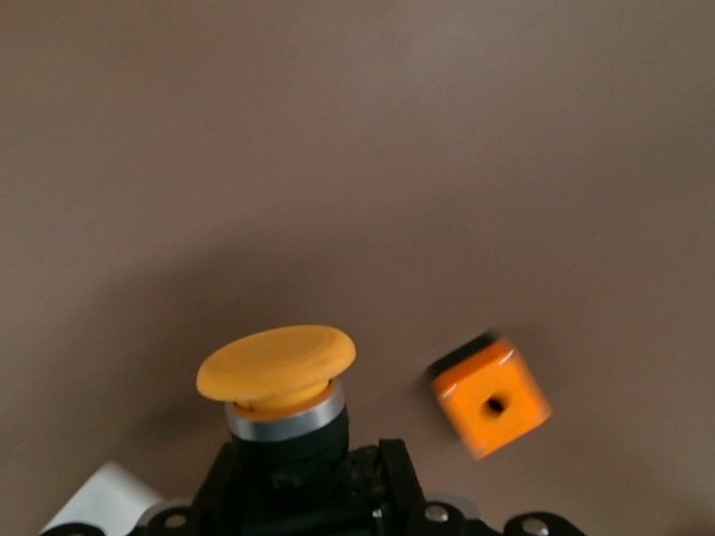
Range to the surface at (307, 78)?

I'd estimate 48.6 centimeters.

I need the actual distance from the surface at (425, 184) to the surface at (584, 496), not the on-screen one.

I'd say 38.3 centimeters.

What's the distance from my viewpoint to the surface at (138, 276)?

Its depth is about 51.5 centimeters.

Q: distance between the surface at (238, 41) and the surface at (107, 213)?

Somewhere around 19.6 centimeters.

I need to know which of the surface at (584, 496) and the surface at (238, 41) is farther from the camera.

I think the surface at (584, 496).

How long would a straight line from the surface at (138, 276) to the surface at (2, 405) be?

Roughly 19.4 centimeters.

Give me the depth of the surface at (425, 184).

I'd say 51.2 centimeters.

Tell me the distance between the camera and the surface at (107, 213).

About 50.1 centimeters.

